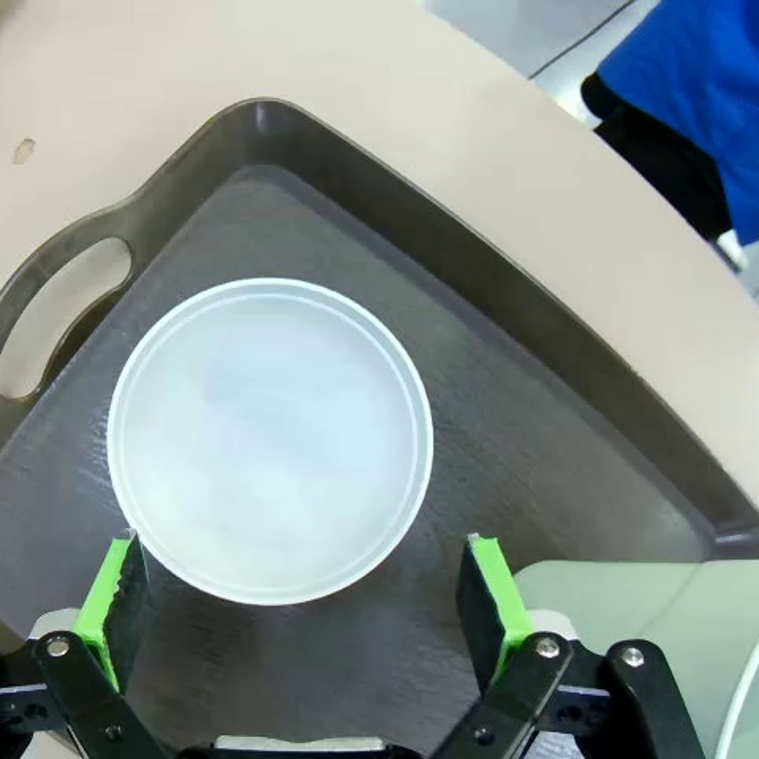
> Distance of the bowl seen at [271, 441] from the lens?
23.9 cm from the camera.
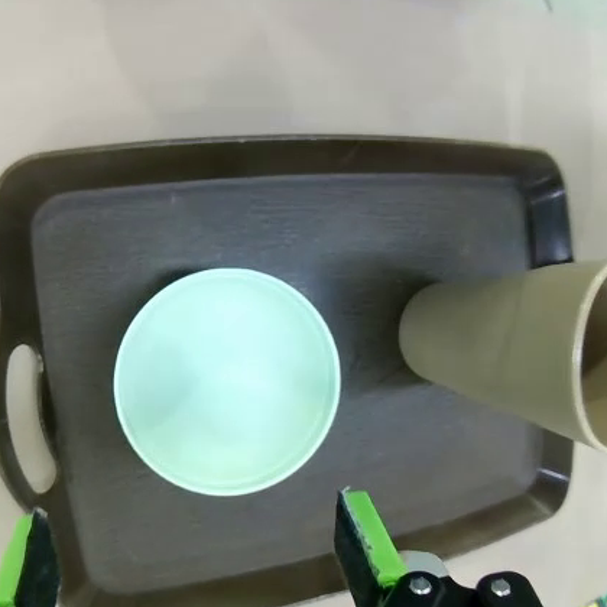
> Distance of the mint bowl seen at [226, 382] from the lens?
30.3 cm from the camera.
